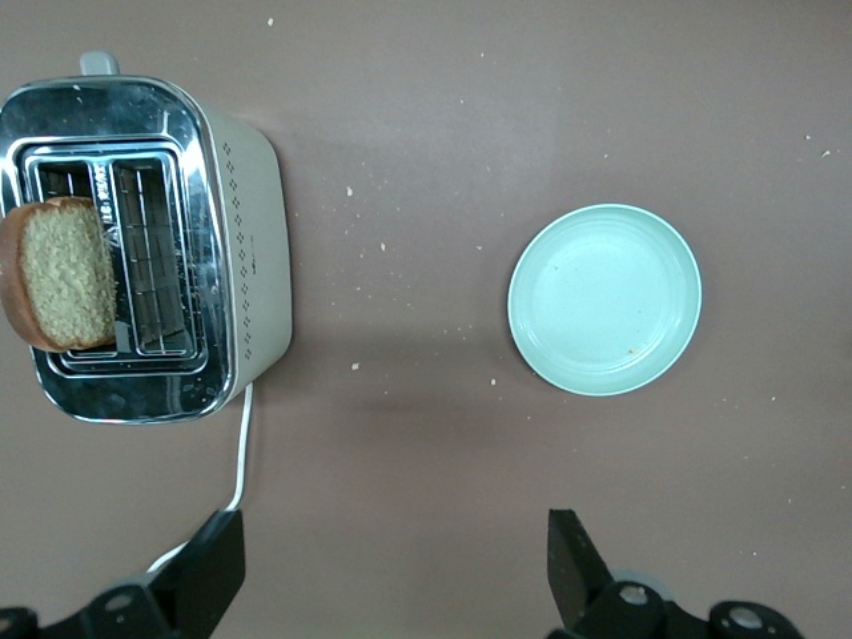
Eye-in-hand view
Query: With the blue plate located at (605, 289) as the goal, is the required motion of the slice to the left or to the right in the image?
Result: right
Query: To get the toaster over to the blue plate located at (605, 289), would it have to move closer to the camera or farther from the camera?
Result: farther
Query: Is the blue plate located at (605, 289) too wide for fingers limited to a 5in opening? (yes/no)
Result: yes
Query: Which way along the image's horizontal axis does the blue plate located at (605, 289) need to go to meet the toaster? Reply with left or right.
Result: left
